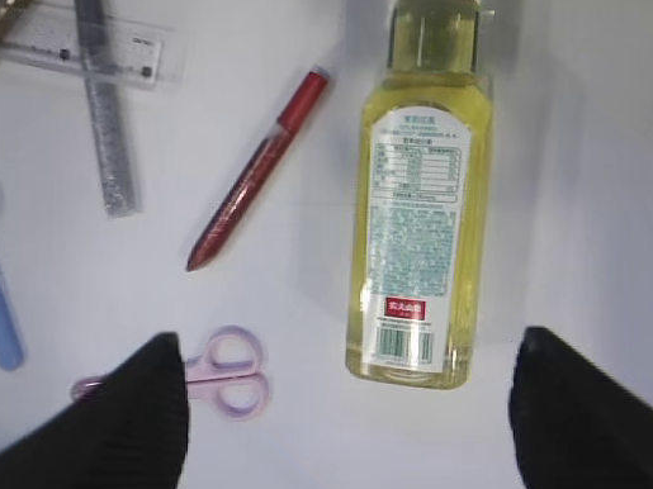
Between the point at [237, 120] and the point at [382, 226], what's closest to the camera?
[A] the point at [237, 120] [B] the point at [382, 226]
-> B
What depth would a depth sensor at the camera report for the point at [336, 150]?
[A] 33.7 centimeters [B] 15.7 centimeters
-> A
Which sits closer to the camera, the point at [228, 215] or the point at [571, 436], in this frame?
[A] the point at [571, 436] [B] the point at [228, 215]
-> A
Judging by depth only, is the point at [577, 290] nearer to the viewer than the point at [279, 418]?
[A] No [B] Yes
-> B
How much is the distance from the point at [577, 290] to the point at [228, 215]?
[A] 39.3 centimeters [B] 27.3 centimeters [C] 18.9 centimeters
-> C
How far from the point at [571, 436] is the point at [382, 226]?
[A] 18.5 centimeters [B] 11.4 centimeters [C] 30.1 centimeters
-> A
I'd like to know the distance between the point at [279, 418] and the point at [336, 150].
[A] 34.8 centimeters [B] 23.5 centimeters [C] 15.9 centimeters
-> C
